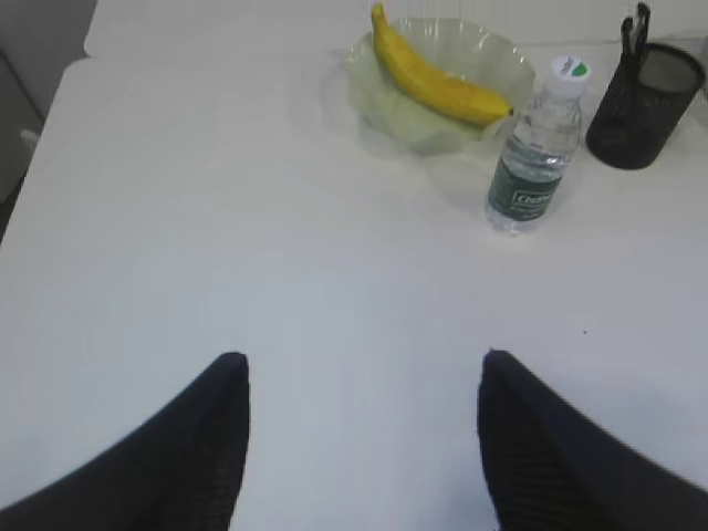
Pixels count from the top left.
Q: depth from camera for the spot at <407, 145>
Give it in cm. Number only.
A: 63.1
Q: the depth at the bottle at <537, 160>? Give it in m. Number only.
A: 0.471
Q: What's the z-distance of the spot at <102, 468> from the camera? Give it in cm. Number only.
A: 7.5
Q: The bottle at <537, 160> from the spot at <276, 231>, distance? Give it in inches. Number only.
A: 10.3
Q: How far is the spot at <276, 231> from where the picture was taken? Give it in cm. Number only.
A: 56.1
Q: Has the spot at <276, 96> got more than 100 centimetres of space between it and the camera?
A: no
